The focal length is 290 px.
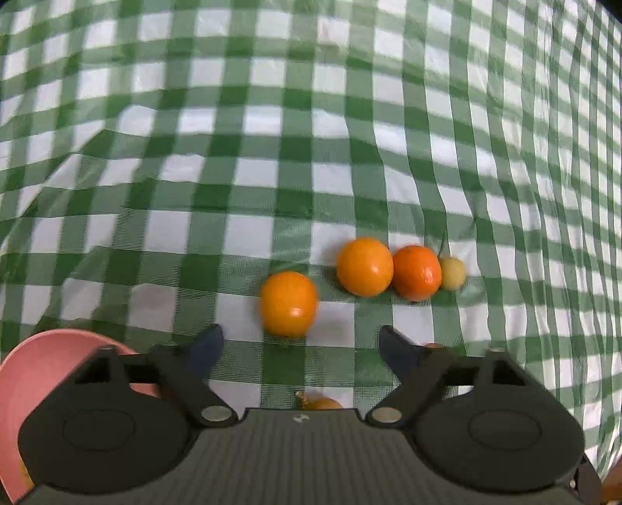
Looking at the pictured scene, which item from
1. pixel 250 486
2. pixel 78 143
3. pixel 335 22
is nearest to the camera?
pixel 250 486

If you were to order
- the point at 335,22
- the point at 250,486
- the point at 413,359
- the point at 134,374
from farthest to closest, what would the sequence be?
the point at 335,22 > the point at 413,359 > the point at 134,374 > the point at 250,486

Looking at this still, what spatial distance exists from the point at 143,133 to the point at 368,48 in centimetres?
23.7

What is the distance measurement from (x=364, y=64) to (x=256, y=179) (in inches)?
6.69

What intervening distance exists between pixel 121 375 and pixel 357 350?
0.146m

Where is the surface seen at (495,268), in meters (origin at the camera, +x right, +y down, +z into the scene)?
(0.175, 0.008, 0.221)

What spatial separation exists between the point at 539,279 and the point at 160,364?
32.9 cm

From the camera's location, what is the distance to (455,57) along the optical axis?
0.783 ft

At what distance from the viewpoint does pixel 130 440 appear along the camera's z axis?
43mm

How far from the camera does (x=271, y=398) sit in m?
0.161

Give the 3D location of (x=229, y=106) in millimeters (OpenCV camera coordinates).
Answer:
(-68, -141, 234)

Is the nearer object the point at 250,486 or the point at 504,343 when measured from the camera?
the point at 250,486

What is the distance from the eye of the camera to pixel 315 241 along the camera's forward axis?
0.669 feet

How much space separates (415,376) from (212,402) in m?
0.057

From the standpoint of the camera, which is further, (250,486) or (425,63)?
(425,63)

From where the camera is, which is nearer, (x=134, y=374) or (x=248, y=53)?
(x=134, y=374)

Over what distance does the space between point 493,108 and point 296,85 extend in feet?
0.792

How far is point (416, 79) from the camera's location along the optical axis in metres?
0.249

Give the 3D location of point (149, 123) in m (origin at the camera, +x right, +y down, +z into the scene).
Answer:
(-0.142, -0.126, 0.219)

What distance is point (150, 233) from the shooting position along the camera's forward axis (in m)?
0.187

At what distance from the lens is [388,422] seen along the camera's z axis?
5.5 centimetres

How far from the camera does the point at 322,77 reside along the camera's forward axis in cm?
24.2

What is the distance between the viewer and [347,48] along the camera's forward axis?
23.3 cm
